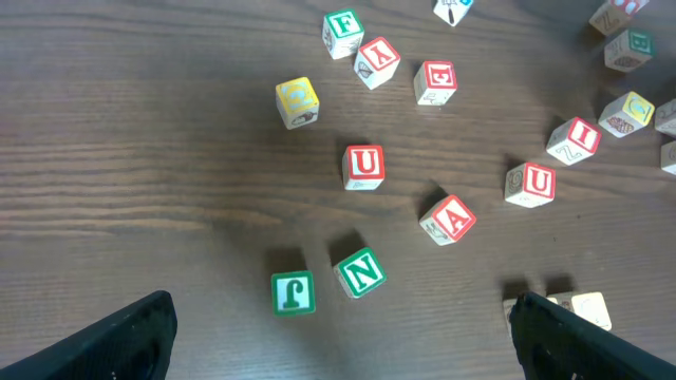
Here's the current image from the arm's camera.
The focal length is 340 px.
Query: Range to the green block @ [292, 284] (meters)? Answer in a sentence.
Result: I'd estimate 0.253 metres.
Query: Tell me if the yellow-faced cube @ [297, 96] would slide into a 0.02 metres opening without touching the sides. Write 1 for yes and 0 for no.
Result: 0
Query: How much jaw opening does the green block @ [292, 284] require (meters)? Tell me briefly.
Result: About 0.030 metres, judging by the image.
